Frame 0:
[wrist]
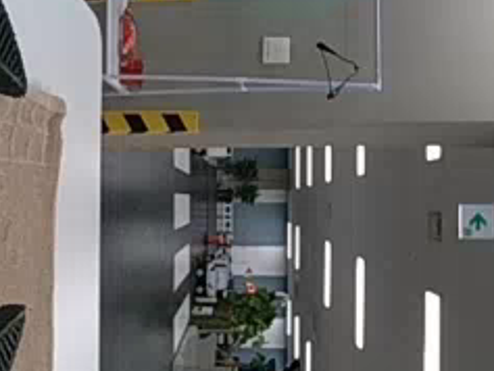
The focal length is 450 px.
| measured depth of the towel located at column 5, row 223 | 0.35 meters |
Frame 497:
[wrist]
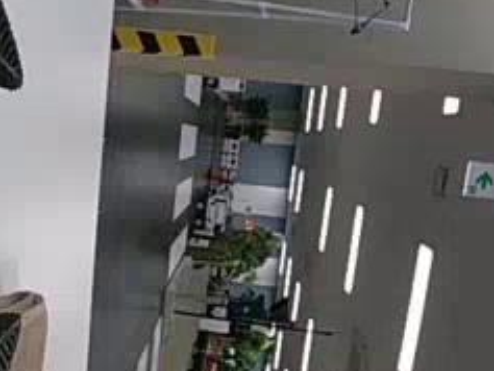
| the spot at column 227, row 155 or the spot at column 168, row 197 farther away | the spot at column 227, row 155 |
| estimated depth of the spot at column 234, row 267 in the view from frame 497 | 9.22 meters |
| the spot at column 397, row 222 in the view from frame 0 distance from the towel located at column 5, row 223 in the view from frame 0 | 5.09 meters |
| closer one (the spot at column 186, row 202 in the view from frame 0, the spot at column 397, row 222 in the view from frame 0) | the spot at column 397, row 222 in the view from frame 0 |
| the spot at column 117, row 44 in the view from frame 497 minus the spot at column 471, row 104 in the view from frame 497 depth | -1.64 meters |
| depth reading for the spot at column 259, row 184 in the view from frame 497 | 12.22 meters |
